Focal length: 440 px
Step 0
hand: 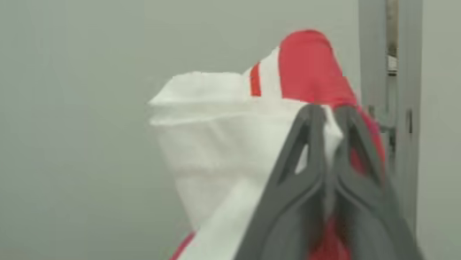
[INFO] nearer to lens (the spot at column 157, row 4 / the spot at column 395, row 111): the spot at column 395, row 111
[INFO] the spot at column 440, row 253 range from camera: 0.542 metres
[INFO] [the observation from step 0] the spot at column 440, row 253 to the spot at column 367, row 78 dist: 0.245 metres
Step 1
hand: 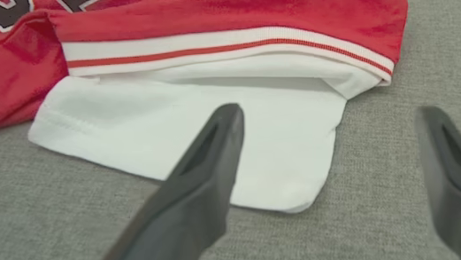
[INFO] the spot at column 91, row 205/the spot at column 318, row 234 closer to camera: the spot at column 318, row 234
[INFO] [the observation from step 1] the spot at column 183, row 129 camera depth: 0.220 metres
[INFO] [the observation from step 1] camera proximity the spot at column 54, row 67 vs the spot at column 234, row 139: the spot at column 234, row 139
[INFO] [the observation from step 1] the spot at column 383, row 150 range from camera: 0.195 metres
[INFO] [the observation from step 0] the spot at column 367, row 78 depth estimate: 0.513 metres
